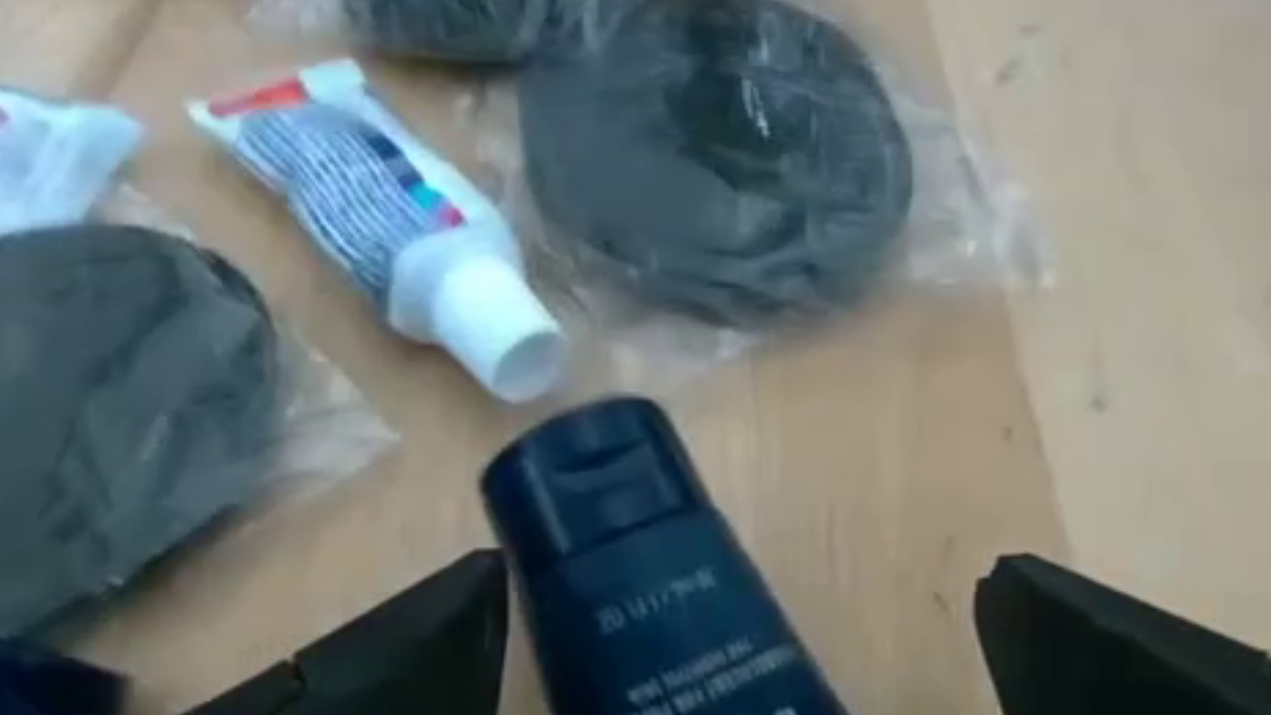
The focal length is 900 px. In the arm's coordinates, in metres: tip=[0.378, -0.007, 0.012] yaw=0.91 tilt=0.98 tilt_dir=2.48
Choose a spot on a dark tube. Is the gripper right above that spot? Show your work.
Dark tube: pixel (691, 617)
Where the gripper would land: (741, 589)
Error right in the picture ≈ -0.006 m
Error up in the picture ≈ -0.005 m
Picture right, in the arm's axes = (cos(yaw), sin(yaw)) = (cos(0.91), sin(0.91)) = (0.614, 0.790)
Picture up, in the arm's axes = (-sin(yaw), cos(yaw)) = (-0.790, 0.614)
Move = error right * picture right + error up * picture up = -0.006 * (0.614, 0.790) + (-0.005) * (-0.790, 0.614) = (0.000, -0.008) m
Target = tip + move = (0.378, -0.007) + (0.000, -0.008) = (0.378, -0.015) m
Length of the move = sqrt(0.000^2 + (-0.008)^2) = 0.008 m
Lined up (within 0.02 m)? 0.008 < 0.02, so yes
